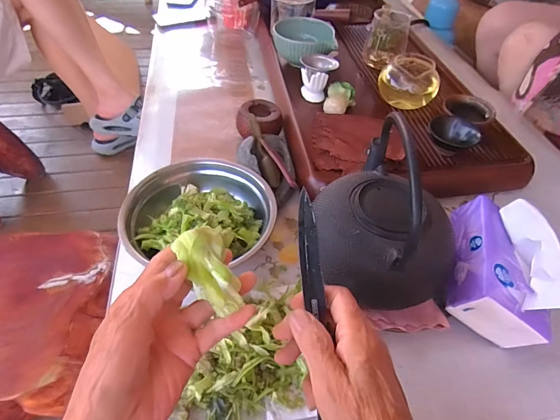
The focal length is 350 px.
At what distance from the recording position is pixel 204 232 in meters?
0.265

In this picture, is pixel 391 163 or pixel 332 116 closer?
pixel 391 163

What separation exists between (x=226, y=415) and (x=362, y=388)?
0.641 ft

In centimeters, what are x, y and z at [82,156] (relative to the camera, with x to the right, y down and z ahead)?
(-63.5, -17.1, 112.9)

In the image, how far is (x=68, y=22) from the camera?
86.8 cm

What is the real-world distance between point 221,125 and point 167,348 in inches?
19.38

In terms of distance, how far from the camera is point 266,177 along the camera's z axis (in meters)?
0.527

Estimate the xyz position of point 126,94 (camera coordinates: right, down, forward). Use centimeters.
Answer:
(-43.8, -33.2, 100.4)

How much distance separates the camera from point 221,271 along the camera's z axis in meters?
0.257

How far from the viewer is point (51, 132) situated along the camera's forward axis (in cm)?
122.2

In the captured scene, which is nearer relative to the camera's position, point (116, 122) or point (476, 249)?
point (476, 249)

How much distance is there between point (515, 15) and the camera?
0.839m

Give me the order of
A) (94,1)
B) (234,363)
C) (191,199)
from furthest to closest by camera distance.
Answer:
(94,1) > (191,199) > (234,363)

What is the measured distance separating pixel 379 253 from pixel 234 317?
0.555 feet

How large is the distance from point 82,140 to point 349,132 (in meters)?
1.030

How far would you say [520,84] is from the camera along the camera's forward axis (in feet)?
2.519

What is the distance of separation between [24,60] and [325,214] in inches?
35.38

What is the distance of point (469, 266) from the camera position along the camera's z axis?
39.8 cm

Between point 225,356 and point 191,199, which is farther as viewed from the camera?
point 191,199

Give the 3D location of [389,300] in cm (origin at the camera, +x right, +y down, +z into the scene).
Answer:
(11.6, 9.5, 37.0)

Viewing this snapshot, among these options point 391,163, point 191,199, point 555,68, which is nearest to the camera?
point 191,199

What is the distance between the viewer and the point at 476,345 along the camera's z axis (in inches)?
16.05

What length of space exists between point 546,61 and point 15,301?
41.11 inches
